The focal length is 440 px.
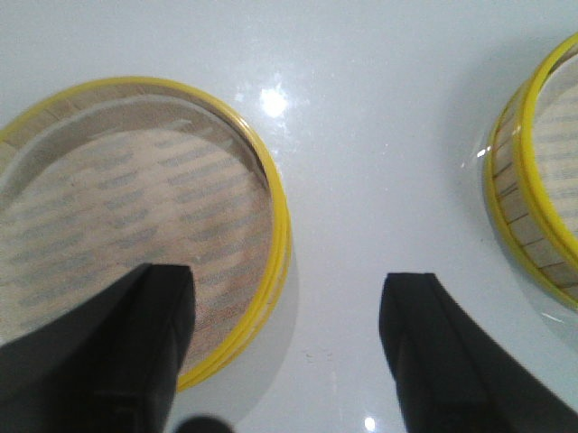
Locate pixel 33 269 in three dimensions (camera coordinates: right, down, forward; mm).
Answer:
(-182, 52, 318)

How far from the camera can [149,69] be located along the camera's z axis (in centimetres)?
39.2

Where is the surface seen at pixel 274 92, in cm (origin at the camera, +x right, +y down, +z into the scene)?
(-1.3, -8.9, 37.9)

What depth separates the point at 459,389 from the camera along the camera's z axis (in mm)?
73

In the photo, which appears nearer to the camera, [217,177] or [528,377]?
[528,377]

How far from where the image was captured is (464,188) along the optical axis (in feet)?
1.133

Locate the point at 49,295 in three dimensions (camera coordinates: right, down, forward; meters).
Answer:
(-0.168, 0.069, 0.312)

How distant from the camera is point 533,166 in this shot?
277 mm

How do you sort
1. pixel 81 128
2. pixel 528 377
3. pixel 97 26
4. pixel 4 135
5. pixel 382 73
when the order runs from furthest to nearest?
pixel 97 26, pixel 382 73, pixel 81 128, pixel 4 135, pixel 528 377

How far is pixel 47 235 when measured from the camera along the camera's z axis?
0.324 meters

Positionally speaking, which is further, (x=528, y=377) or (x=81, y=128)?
(x=81, y=128)

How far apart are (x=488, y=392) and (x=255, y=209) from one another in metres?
0.262

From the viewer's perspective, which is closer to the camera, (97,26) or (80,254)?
(80,254)

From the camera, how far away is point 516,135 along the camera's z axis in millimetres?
294

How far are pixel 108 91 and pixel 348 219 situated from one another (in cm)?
20.3

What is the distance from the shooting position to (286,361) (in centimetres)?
31.6

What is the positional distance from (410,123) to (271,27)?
151 mm

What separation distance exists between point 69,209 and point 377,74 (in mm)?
268

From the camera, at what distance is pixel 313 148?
363mm

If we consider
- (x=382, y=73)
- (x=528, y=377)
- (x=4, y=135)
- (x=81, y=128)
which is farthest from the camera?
(x=382, y=73)

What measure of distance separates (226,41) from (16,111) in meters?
0.191

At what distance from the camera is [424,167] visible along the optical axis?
0.352m

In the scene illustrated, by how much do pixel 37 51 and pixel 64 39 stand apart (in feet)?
0.087
